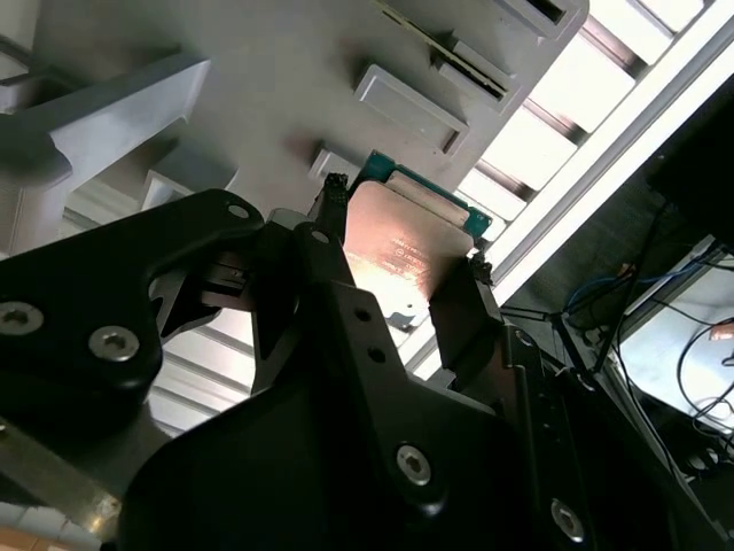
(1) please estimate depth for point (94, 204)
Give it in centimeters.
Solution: 27.2 cm
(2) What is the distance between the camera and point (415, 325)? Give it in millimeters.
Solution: 317 mm
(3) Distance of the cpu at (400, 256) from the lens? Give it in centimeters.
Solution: 15.2 cm
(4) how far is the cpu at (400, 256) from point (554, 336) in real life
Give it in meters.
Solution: 1.257 m
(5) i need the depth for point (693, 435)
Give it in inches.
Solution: 60.7 in
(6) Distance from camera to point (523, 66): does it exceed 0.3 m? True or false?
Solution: false
